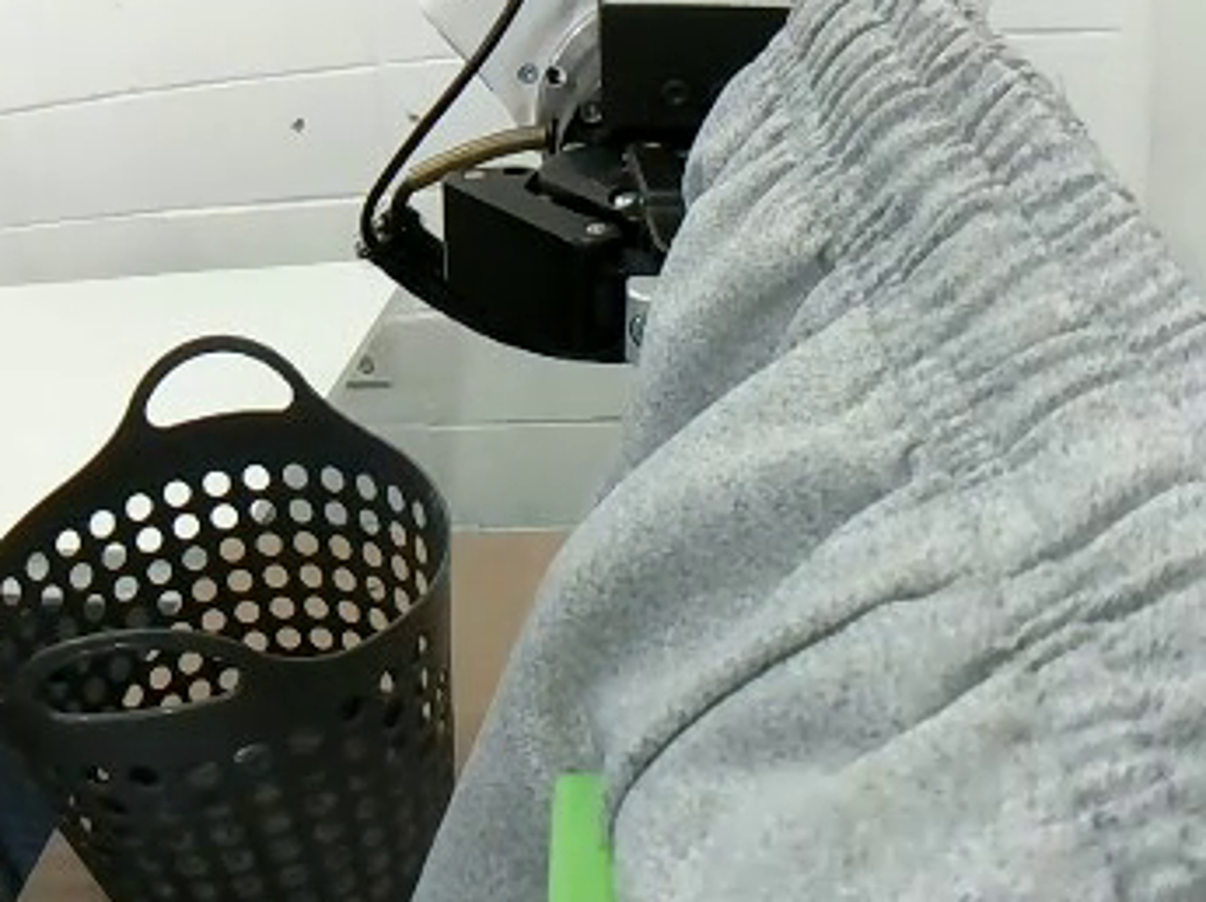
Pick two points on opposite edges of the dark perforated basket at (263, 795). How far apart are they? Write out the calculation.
Physical size ~ 24.3 cm
Edges: (86, 862), (422, 477)
Size in the image = sqrt((422 - 86)**2 + (862 - 477)**2) = 511 px
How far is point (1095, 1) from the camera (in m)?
1.483
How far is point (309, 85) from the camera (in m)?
1.706
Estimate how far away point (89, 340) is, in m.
1.302
